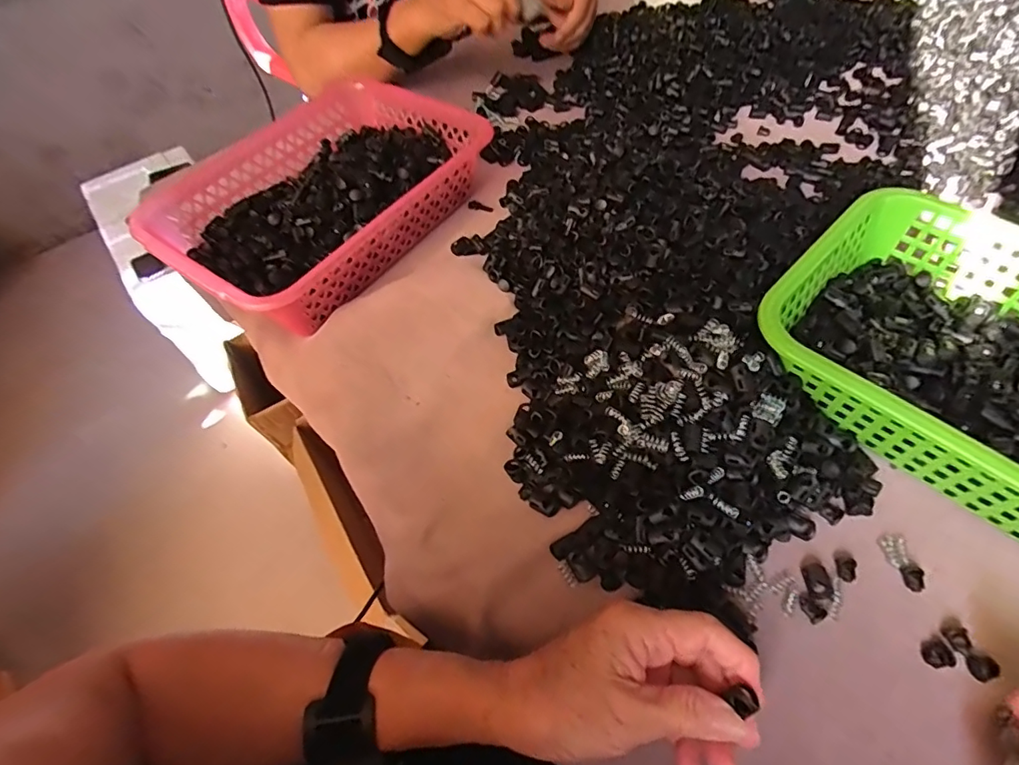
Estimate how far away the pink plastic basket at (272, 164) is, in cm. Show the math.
Endpoints: (198, 287), (429, 97)
Physical size ≈ 29.3 cm
Size in pixels = √((429 − 198)² + (287 − 97)²) = 299 px
Focal length ≈ 510 px
Distance from the camera = focal length × physical size ÷ size in pixels = 510 × 29.3 ÷ 299 = 50.0 cm
